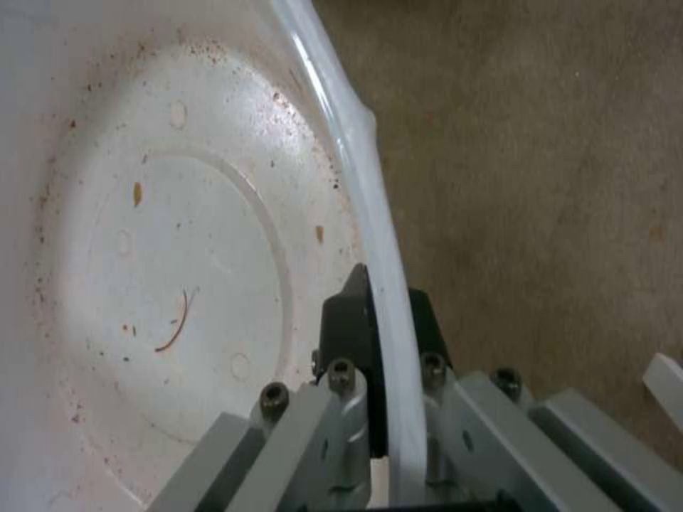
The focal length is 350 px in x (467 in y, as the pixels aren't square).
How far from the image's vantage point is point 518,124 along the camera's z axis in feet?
2.104

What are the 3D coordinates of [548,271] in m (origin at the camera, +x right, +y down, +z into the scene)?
(0.383, 0.019, 0.643)

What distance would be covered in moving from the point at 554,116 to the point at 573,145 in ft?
0.166

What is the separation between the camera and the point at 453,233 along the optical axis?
0.702 meters

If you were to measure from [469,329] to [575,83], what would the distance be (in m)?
0.387

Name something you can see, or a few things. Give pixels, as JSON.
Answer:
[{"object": "white container", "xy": [170, 257]}]

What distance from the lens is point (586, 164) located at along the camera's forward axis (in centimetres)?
61.1

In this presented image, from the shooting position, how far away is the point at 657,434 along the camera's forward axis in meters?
0.594

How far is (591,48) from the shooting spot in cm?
59.5

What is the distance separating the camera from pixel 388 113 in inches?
27.47

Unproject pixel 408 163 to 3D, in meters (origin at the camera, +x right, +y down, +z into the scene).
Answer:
(0.135, -0.143, 0.704)

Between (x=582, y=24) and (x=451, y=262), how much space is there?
381 millimetres

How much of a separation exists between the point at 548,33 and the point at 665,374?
458mm

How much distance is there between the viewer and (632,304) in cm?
59.5

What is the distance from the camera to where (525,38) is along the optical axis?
2.049 ft
